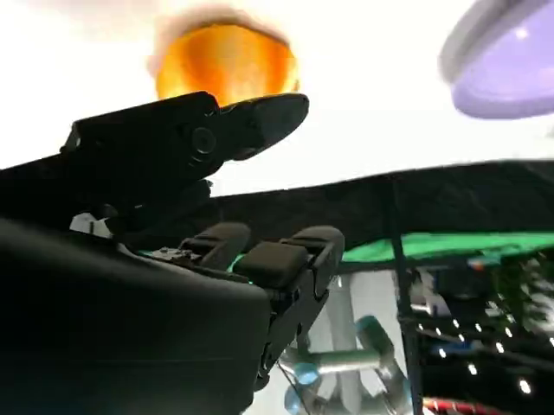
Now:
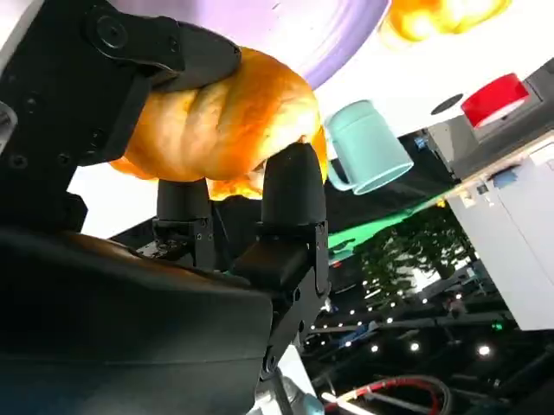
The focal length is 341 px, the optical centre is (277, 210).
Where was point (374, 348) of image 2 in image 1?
[472, 369]
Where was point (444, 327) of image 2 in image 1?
out of view
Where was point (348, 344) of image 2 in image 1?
[442, 354]
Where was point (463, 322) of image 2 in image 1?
out of view
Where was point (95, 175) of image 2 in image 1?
[370, 131]
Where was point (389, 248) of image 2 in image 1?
[531, 270]
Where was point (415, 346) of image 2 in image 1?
[527, 387]
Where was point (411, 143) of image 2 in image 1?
out of view
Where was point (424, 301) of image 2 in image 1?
[551, 341]
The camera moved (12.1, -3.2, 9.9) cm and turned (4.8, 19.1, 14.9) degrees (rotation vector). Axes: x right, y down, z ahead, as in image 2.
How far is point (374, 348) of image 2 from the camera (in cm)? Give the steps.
In image 1: (472, 369)
Lens distortion: small
Without the rotation = (472, 369) rotated by (-4.8, -19.1, -14.9) degrees = (379, 344)
Shift in x = 379 − 374 = 5 px, too small to triangulate
Depth by eye ≈ 482.9 cm
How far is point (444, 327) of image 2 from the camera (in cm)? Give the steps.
In image 1: out of view, so can't triangulate
Depth by eye ≈ 457.2 cm
